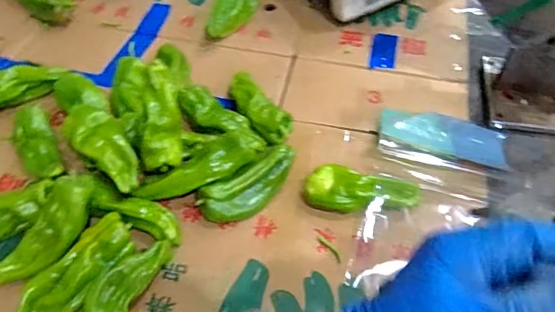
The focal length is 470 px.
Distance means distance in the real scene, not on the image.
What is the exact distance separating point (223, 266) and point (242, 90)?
266 millimetres

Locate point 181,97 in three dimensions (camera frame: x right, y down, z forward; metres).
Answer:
(-0.141, -0.086, 0.685)

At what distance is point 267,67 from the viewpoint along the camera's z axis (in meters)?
0.797

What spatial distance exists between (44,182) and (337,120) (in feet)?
1.379

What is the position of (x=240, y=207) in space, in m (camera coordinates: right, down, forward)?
(-0.049, 0.068, 0.607)

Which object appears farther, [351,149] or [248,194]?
[351,149]

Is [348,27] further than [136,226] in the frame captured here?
Yes

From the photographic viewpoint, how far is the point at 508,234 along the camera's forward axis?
0.738 ft

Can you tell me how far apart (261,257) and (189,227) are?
0.341 feet

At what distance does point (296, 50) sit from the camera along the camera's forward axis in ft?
2.697

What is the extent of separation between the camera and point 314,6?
0.909 m

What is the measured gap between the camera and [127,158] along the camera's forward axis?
24.07 inches

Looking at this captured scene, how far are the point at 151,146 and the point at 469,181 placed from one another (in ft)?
1.429

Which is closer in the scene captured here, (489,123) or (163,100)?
(163,100)

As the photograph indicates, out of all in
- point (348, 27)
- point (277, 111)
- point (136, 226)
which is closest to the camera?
point (136, 226)

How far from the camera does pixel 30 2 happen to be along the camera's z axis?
0.845m

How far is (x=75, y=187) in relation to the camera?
55.5 cm

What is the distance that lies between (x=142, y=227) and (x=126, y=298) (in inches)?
3.96

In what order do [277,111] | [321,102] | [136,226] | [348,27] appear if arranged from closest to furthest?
[136,226], [277,111], [321,102], [348,27]

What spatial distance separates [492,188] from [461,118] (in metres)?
0.137

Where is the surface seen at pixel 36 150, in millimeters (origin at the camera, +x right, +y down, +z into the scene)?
(-343, -8, 665)

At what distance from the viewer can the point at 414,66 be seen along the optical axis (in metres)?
0.795

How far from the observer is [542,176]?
0.652 m
